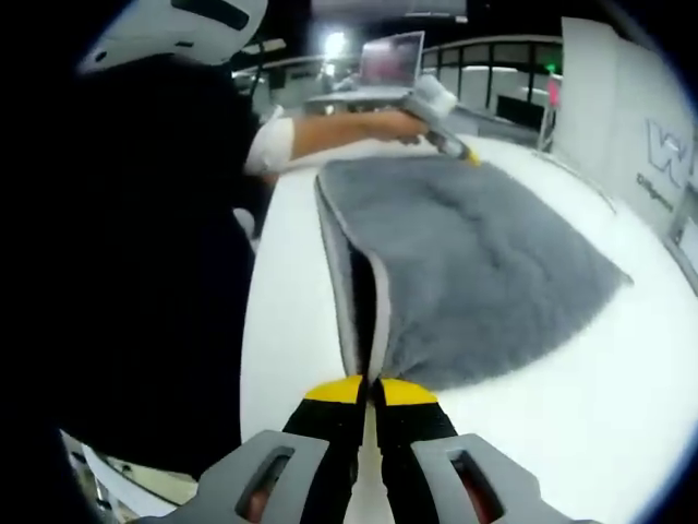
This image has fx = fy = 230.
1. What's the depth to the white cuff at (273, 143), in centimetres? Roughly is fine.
32 cm from the camera.
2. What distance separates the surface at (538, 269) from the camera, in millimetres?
Roughly 182 mm.
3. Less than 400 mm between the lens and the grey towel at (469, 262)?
Yes.
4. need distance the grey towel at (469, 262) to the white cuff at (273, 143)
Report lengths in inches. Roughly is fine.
13 in or so.
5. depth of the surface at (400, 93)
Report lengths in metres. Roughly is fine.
The surface at (400, 93) sits about 0.56 m away.
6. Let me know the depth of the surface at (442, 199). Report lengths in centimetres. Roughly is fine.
27 cm.
